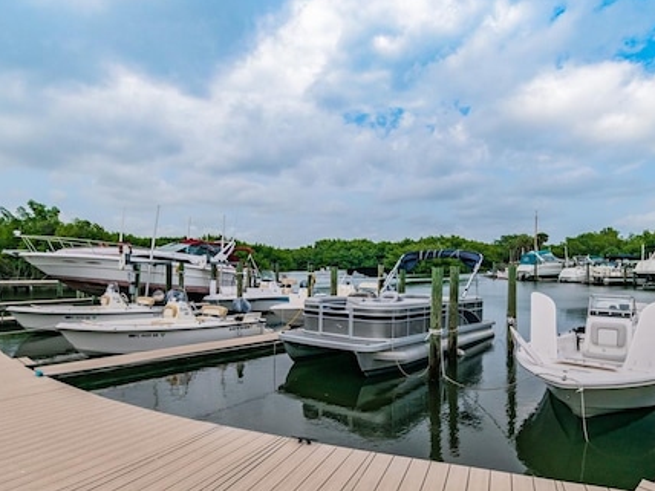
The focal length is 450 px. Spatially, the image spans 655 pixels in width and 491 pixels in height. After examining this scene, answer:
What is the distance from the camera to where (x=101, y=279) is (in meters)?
19.1

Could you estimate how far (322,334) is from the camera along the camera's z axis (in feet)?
34.1

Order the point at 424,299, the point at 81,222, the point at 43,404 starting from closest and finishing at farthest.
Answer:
1. the point at 43,404
2. the point at 424,299
3. the point at 81,222

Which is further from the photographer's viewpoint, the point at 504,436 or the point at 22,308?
the point at 22,308

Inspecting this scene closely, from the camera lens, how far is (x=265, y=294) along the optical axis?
64.4 feet

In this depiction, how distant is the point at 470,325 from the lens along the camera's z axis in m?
13.2

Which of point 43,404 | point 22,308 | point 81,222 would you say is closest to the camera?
point 43,404

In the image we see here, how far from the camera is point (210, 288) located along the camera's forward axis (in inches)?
791

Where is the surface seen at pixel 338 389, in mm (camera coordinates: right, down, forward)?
(267, 3078, 9407)

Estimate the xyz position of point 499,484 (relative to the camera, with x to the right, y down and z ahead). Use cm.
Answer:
(147, 204, 363)

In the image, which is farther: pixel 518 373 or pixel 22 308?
pixel 22 308

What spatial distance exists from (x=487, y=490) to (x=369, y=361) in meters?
6.12

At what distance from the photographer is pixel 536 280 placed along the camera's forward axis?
187 feet

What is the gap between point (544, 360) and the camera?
684cm

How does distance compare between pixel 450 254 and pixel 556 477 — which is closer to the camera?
pixel 556 477

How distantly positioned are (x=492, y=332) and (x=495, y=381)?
448 centimetres

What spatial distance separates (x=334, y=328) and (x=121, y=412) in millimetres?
5261

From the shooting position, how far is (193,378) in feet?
32.9

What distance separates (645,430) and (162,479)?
691 cm

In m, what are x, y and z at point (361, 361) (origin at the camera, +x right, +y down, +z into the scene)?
(0.77, 2.54, 9.57)

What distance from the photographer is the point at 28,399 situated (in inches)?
258

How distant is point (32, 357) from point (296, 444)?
11.1m

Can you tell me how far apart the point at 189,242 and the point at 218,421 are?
16.3 metres
